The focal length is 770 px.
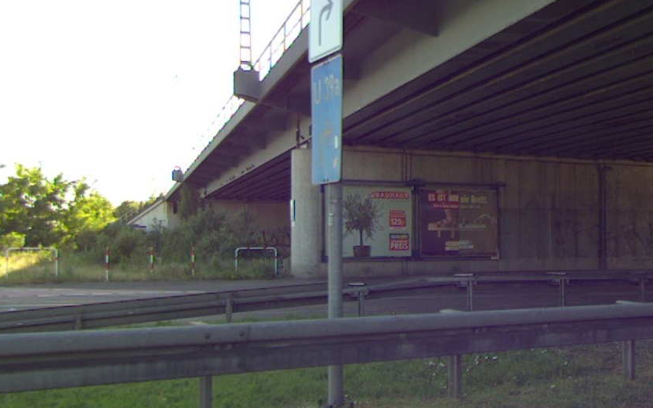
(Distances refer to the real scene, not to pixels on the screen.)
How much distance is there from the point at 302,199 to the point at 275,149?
6.87 metres

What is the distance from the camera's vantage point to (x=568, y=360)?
295 inches

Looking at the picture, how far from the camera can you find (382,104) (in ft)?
78.8

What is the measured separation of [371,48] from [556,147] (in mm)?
28668

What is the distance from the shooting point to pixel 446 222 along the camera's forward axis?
29.9 m

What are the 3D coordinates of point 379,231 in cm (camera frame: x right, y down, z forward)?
(200, 99, 2880)

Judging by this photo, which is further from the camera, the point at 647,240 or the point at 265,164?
the point at 265,164

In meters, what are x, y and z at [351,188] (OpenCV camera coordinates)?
(0.95, -0.54, 28.42)

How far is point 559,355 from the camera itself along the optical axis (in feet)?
26.2

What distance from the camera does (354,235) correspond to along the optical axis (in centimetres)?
2838

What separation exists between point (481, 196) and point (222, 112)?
14.6m

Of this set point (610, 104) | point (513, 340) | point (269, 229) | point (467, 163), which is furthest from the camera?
point (269, 229)

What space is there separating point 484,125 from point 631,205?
11396 millimetres

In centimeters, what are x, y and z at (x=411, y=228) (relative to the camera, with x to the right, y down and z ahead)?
(332, 89, 2941)

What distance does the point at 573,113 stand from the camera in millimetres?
24497

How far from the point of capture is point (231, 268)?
2697cm

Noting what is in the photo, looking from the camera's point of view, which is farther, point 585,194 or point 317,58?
point 585,194

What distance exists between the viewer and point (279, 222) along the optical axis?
71.7m

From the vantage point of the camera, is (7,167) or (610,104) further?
(7,167)

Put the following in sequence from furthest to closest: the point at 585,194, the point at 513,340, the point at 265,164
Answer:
the point at 265,164 > the point at 585,194 > the point at 513,340

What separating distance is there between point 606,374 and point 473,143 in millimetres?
25040

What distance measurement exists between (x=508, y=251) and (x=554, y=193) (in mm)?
3348

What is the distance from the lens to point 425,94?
20.4 m
